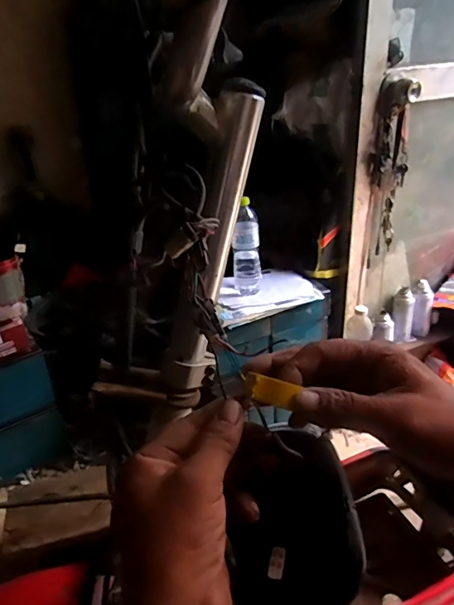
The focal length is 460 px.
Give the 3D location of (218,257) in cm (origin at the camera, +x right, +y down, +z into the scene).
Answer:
(-0.7, -3.8, 38.8)

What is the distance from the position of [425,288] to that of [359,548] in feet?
3.722

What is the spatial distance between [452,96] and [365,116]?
0.277 metres

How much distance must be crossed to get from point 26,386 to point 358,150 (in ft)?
3.250

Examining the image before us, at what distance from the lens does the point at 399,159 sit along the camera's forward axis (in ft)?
3.563

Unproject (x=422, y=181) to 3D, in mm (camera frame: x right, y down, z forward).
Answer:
(551, -339, 1307)

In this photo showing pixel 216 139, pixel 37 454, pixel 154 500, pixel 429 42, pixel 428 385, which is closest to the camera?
pixel 154 500

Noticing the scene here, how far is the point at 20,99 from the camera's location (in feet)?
4.546

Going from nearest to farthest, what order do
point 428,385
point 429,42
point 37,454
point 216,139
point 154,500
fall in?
1. point 154,500
2. point 428,385
3. point 216,139
4. point 429,42
5. point 37,454

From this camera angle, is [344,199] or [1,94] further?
[1,94]

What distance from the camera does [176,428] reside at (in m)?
0.315

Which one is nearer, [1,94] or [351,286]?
[351,286]

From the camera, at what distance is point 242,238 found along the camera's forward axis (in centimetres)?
105.1

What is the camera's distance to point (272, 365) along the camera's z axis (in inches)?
14.31

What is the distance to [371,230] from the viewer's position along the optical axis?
1168 millimetres

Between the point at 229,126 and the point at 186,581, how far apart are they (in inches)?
11.88

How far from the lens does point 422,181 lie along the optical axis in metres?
1.305

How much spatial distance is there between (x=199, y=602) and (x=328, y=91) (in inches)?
50.74

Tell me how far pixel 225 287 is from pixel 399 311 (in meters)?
0.516

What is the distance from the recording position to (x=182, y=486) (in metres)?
0.264

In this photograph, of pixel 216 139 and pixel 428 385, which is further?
pixel 216 139

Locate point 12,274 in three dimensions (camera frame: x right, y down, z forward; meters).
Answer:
(-0.455, -0.059, 0.984)

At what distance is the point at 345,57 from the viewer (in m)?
1.301
